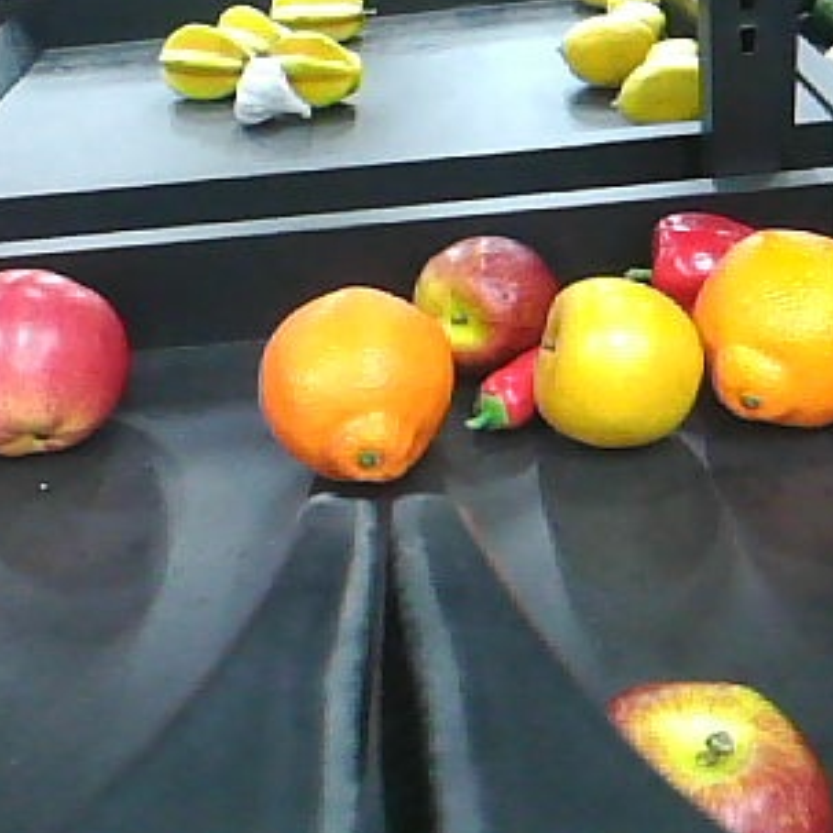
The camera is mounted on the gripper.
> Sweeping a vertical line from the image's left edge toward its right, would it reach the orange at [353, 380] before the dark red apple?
yes
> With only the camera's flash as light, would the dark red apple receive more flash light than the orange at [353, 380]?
yes
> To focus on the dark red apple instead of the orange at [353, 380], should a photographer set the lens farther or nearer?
nearer
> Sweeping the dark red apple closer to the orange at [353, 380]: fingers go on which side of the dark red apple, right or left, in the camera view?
right
